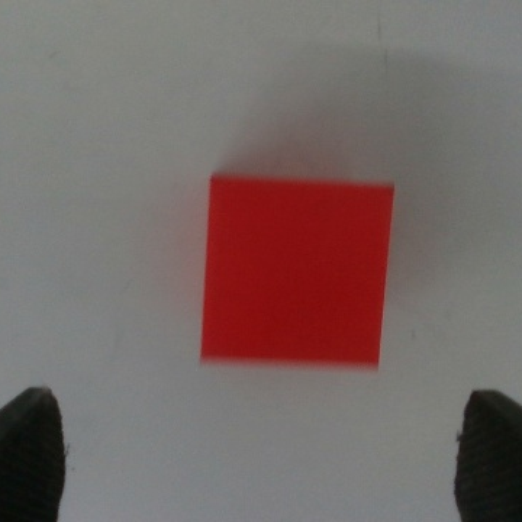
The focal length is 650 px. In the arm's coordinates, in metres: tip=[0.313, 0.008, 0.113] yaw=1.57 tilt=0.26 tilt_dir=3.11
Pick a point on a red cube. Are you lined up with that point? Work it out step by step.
Red cube: pixel (296, 258)
Going straight down, the gripper lands at: (251, 358)
Error right in the picture ≈ 0.011 m
Error up in the picture ≈ 0.026 m
Picture right, in the arm's axes = (cos(yaw), sin(yaw)) = (cos(1.57), sin(1.57)) = (0.001, 1.000)
Picture up, in the arm's axes = (-sin(yaw), cos(yaw)) = (-1.000, 0.001)
Move = error right · picture right + error up · picture up = 0.011 · (0.001, 1.000) + 0.026 · (-1.000, 0.001) = (-0.026, 0.011) m
Target = tip + move = (0.313, 0.008) + (-0.026, 0.011) = (0.287, 0.019) m
Distance to move = √((-0.026)² + 0.011²) = 0.028 m
Lined up (within 0.02 m)? 0.028 ≥ 0.02, so no
